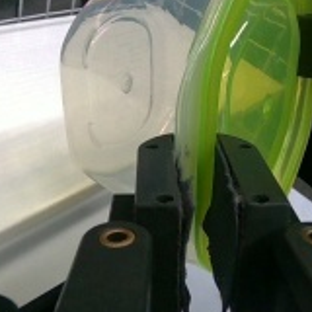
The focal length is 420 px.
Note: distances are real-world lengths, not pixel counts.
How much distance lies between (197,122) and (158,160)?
0.55 inches

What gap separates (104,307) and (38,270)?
343 millimetres

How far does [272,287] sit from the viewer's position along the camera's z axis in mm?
77

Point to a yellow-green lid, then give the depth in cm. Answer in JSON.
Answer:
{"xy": [258, 90], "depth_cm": 16.2}

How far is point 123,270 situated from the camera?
6.3 centimetres

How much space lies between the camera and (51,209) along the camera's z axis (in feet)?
1.401

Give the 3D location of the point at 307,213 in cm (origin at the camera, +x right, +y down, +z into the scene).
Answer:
(20.1, 7.6, 56.2)

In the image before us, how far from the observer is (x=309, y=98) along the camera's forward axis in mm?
179

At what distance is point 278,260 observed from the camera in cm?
7.2

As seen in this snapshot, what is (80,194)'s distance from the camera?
453 millimetres

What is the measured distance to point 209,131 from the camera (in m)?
0.101

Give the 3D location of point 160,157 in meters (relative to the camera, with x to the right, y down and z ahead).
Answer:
(0.001, 0.000, 0.098)

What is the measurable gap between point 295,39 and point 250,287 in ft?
0.378

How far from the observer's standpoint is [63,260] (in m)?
0.390
